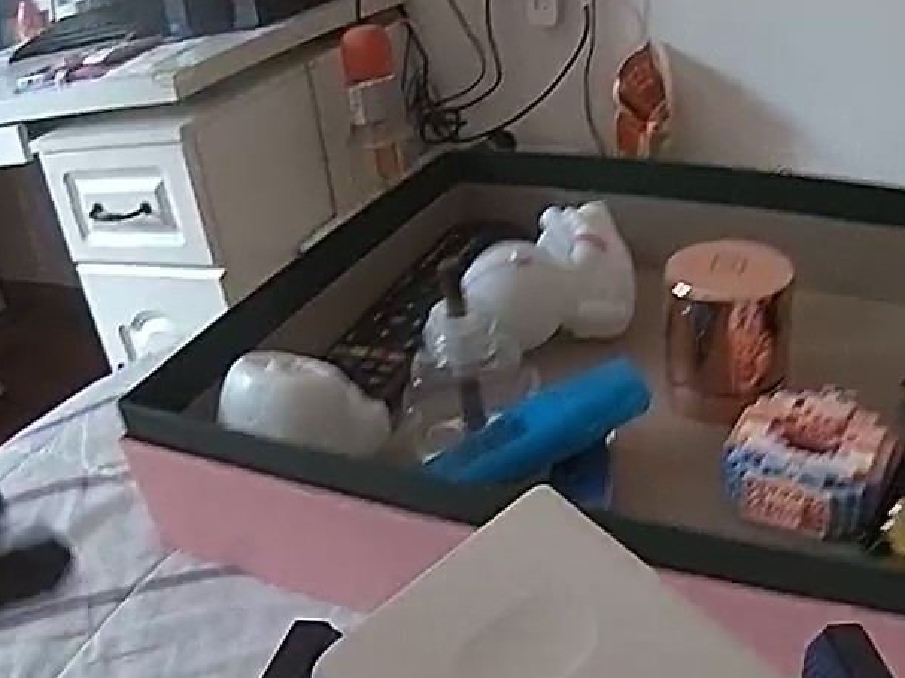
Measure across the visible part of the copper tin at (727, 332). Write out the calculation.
True size ≈ 4.3 cm
Edges: (667, 332), (789, 332)
Apparent size = 789 - 667 = 122 px
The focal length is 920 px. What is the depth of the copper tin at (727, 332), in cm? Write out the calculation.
Distance = focal length * true size / apparent size = 920 * 4.3 / 122 = 32.4 cm
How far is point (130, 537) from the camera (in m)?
0.30
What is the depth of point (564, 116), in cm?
137.9
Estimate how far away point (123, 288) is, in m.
1.16
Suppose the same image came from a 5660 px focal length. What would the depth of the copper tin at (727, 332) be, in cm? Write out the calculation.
Distance = focal length * true size / apparent size = 5660 * 4.3 / 122 = 199.5 cm
